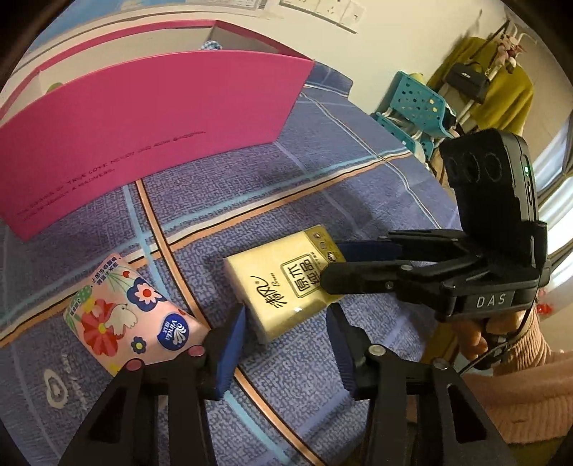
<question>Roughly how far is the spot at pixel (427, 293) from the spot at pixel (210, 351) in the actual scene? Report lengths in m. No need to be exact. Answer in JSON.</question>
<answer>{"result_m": 0.10}</answer>
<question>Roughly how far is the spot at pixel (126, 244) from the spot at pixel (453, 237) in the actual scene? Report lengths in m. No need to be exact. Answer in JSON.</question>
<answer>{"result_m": 0.24}</answer>
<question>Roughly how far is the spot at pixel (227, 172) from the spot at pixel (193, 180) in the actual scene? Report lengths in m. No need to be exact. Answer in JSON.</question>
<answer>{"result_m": 0.03}</answer>
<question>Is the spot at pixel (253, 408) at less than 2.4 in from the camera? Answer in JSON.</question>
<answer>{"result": false}</answer>
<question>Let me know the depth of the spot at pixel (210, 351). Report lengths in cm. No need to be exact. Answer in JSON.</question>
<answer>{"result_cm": 8}</answer>
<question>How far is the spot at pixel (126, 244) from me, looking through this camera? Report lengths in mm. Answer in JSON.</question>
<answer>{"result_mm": 125}</answer>
